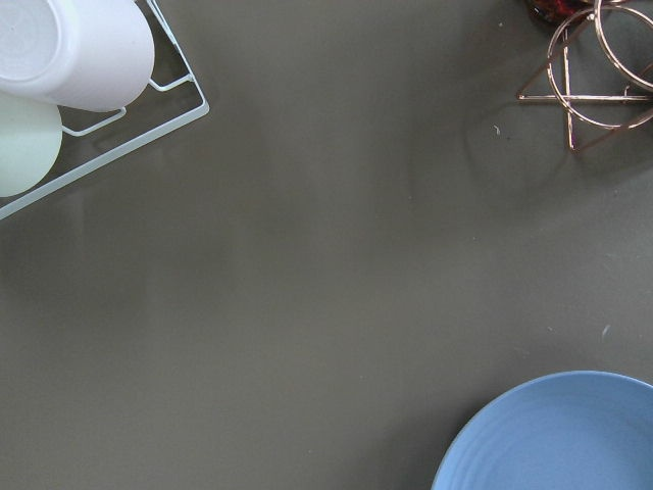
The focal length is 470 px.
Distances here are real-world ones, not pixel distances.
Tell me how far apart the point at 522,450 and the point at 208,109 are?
1.162ft

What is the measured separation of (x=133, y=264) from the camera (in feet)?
1.195

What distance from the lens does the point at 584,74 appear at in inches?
14.87

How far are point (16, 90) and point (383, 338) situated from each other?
10.80 inches

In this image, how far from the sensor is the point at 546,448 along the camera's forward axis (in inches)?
13.97

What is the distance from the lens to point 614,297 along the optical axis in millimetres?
365

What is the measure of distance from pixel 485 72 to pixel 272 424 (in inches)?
12.55

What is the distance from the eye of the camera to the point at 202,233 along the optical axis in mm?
367

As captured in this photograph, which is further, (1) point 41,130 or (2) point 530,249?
(2) point 530,249

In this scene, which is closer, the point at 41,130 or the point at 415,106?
the point at 41,130

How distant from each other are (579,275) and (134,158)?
35.7 cm

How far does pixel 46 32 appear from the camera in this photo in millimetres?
215

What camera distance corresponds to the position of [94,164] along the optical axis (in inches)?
14.40

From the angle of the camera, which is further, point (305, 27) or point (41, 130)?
point (305, 27)

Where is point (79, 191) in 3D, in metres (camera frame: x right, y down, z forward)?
(-0.193, -0.044, 0.369)

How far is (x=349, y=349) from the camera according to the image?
360 millimetres

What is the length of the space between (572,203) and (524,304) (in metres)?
0.088

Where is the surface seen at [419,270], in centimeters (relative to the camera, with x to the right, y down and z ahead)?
(7.1, 1.7, 36.5)

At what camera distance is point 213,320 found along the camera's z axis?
1.184ft

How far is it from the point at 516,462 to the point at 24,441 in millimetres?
368

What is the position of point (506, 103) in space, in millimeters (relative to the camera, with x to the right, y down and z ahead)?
(142, -114, 376)
